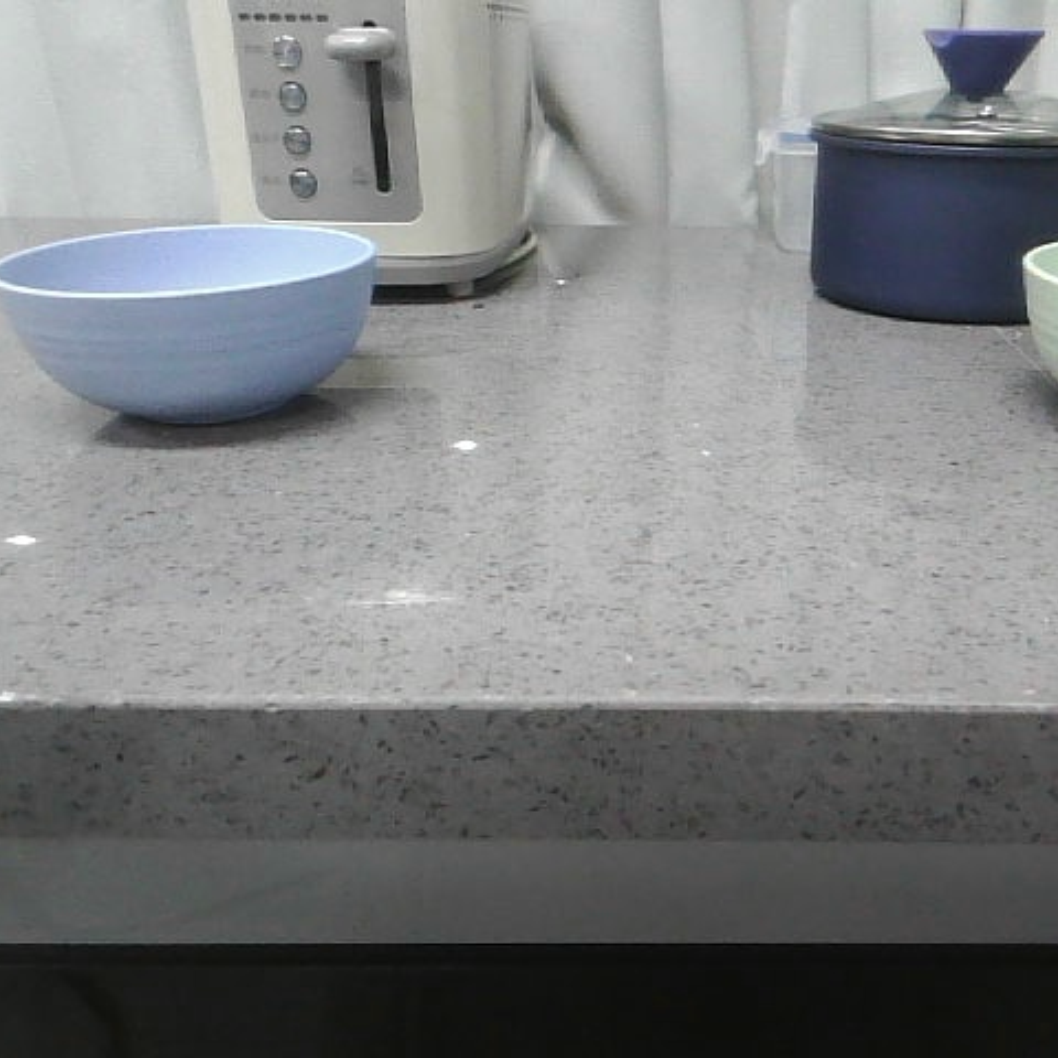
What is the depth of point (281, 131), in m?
0.54
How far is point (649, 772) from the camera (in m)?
0.25
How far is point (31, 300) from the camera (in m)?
0.36
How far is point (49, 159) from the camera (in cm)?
81.5
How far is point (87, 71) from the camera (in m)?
0.79
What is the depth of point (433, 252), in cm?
57.0
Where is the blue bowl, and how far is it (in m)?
(155, 322), 0.356 m
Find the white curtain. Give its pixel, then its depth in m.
(644, 111), 0.838 m
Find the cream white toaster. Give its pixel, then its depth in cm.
(404, 126), 54.4 cm
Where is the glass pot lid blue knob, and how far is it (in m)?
(984, 62), 0.553 m
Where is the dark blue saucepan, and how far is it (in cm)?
(937, 208), 52.5 cm
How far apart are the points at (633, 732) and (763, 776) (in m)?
0.03
